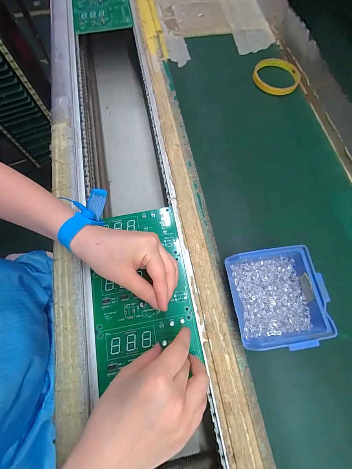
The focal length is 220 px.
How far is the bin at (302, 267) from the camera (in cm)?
26.3
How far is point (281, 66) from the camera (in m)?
0.413
